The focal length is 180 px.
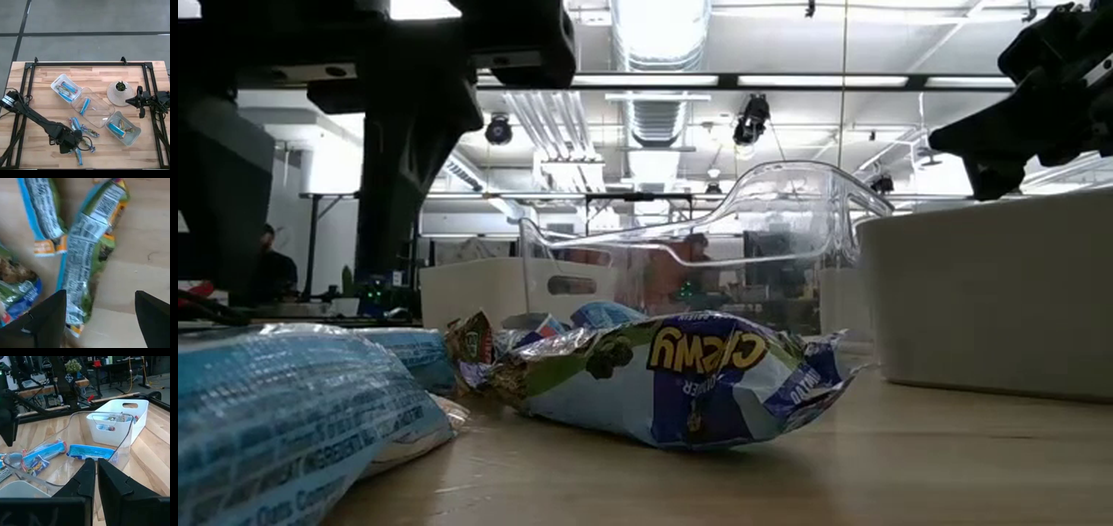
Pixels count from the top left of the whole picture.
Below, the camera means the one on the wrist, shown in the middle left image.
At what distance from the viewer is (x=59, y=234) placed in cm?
12.6

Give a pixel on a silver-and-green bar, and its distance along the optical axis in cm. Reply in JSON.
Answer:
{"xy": [86, 249], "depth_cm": 12.5}

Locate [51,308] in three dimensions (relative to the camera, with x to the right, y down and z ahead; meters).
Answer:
(-0.015, 0.021, 0.078)

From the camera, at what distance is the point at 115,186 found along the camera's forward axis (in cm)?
10.9

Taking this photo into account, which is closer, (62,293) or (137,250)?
(62,293)

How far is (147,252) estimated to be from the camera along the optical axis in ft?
0.465

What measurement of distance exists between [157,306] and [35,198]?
0.101 m

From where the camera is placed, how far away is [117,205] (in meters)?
0.112

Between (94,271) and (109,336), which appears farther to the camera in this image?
(109,336)

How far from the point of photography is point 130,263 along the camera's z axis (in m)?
0.145

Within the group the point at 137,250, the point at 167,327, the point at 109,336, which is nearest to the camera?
the point at 167,327

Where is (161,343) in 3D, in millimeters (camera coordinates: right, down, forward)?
(34, 36, 76)

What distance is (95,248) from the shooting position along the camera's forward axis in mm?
126

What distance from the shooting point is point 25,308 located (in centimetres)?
14.7

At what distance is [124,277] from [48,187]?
91mm

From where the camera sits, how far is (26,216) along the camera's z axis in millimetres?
147

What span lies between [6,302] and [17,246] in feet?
0.160

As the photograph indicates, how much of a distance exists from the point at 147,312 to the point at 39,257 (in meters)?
0.102
